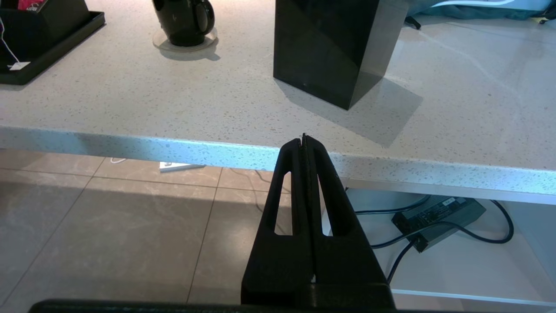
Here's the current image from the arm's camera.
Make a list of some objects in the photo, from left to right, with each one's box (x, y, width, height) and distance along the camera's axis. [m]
black tray: [0, 11, 105, 74]; 0.387 m
black box: [0, 0, 90, 61]; 0.401 m
round coaster: [152, 28, 65, 25]; 0.481 m
black mug: [153, 0, 62, 47]; 0.445 m
black box: [274, 0, 134, 110]; 0.337 m
black power adapter: [392, 196, 94, 57]; 0.678 m

